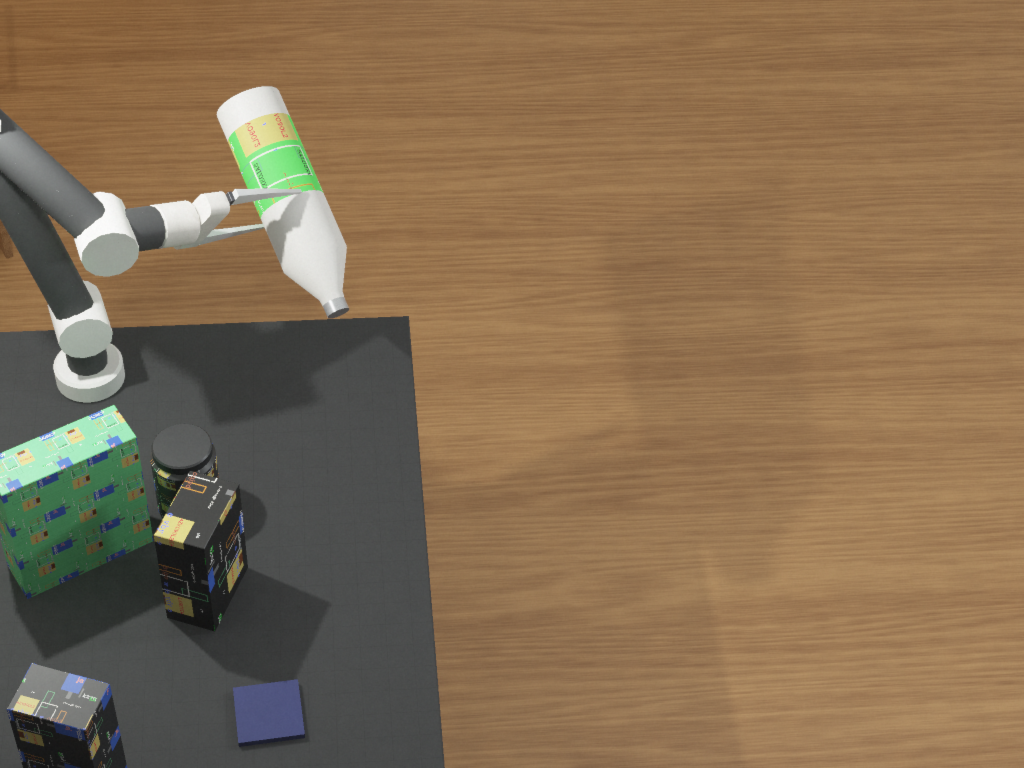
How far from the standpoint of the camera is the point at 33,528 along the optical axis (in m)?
2.23

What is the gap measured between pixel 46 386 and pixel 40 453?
14.01 inches

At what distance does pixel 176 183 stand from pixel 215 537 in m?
1.70

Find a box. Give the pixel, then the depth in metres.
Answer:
[201,550], 2.166 metres

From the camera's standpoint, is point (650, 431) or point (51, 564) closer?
point (51, 564)

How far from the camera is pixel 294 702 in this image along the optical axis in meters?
2.21

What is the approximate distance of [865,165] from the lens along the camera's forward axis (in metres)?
3.87

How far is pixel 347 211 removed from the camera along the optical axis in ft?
12.19

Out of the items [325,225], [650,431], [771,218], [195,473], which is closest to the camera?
[195,473]

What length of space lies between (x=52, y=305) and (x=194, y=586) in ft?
1.44

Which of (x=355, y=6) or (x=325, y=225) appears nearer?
(x=325, y=225)

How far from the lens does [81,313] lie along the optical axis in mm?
2427

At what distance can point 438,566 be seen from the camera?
10.283 ft

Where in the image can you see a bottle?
(289, 216)

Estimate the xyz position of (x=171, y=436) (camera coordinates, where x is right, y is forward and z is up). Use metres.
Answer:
(-0.419, 2.332, -0.065)

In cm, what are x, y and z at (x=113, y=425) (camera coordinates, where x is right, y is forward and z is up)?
(-47.0, 223.6, -4.9)

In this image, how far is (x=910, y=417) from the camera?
3401 millimetres

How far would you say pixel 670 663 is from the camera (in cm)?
302.0

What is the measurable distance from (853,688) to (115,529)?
1.27 metres
